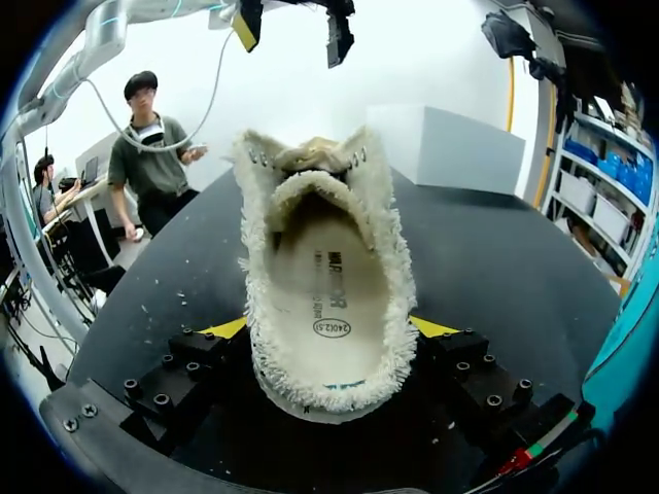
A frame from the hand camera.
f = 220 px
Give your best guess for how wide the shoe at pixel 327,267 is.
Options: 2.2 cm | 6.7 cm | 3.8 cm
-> 6.7 cm
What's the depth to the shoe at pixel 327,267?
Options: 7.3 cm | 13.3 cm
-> 13.3 cm
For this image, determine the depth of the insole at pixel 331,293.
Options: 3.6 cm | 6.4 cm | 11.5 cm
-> 11.5 cm
